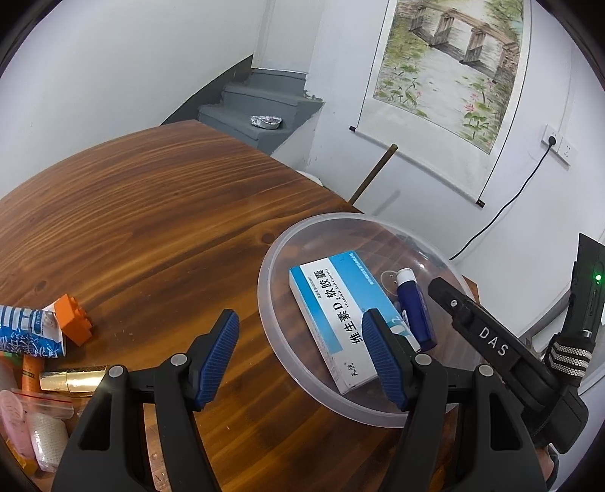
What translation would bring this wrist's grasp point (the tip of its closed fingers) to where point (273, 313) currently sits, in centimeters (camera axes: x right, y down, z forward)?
(-1.6, 0.6, 2.1)

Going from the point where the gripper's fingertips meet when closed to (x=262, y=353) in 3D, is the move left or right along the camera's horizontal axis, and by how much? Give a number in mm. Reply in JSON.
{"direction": "left", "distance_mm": 27}

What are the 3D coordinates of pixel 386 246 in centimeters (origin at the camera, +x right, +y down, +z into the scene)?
(10.7, -0.8, 26.9)

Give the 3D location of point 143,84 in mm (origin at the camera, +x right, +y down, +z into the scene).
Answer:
(-1094, -1186, 1026)

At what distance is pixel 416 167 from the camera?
3.148 feet

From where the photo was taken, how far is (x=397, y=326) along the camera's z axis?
0.154 m

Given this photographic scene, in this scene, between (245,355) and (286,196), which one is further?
(286,196)

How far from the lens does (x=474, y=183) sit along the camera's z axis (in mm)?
766

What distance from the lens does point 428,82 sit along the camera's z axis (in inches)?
28.02

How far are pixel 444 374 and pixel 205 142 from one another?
21.75 inches

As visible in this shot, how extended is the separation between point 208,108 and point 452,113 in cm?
164.9

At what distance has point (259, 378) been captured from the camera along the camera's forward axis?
149mm

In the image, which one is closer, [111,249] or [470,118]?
[111,249]

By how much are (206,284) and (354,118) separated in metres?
1.240

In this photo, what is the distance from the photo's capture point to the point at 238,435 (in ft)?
0.377

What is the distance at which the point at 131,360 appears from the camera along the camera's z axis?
13.1 cm

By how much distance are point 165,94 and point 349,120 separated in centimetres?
135.3

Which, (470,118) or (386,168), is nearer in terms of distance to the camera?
(470,118)

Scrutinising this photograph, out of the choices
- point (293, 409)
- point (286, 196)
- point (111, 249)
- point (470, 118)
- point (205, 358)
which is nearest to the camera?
point (205, 358)

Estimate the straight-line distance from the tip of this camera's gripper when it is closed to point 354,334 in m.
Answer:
0.050

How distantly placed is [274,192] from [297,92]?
140.7 cm

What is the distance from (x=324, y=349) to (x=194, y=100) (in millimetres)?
1987

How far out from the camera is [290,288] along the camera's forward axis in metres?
0.207

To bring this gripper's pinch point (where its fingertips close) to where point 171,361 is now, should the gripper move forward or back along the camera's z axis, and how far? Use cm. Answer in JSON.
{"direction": "back", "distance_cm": 6.0}

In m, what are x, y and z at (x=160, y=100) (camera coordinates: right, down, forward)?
(-1.027, -1.129, 1.219)

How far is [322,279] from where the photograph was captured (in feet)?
0.611

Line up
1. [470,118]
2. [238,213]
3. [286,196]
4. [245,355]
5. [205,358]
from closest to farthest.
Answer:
[205,358]
[245,355]
[238,213]
[286,196]
[470,118]
